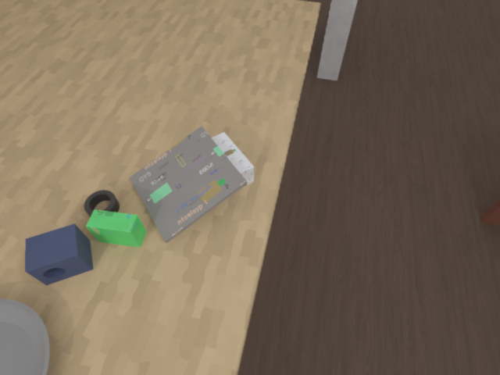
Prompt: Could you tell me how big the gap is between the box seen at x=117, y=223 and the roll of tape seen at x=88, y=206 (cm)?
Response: 1

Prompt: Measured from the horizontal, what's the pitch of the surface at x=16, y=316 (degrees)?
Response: 33

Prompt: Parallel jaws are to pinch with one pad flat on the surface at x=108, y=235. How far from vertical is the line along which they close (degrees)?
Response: 90

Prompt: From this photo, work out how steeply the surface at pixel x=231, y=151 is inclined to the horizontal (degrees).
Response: 0

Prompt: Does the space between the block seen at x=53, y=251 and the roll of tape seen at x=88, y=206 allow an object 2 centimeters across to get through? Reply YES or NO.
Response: YES

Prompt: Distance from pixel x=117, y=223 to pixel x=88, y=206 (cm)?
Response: 9

